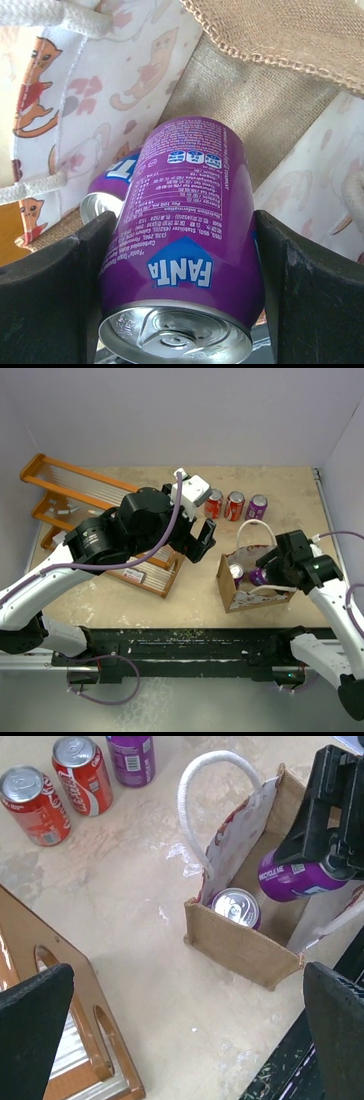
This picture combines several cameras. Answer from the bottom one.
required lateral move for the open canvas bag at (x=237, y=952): right
